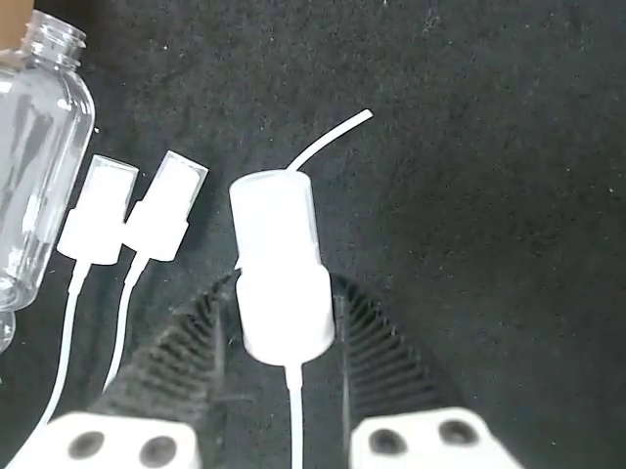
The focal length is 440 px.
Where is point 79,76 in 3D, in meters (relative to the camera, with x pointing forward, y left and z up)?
(0.174, 0.089, 0.060)

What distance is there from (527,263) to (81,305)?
185 millimetres

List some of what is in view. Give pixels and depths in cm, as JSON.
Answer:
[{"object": "bottle", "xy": [34, 165], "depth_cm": 15.8}]

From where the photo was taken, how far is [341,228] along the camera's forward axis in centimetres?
18.0

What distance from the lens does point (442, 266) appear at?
0.595ft

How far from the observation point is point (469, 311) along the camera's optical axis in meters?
0.183

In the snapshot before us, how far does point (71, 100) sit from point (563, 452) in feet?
0.794

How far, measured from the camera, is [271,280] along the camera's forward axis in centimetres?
11.9

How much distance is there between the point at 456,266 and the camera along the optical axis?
7.13 inches

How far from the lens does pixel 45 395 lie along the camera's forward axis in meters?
0.194

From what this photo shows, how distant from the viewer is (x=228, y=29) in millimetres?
170

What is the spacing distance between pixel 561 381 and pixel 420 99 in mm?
131

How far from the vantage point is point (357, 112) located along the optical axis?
0.174m

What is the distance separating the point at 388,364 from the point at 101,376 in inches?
5.76

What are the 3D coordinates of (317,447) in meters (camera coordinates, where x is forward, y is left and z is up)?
(0.197, -0.005, -0.096)
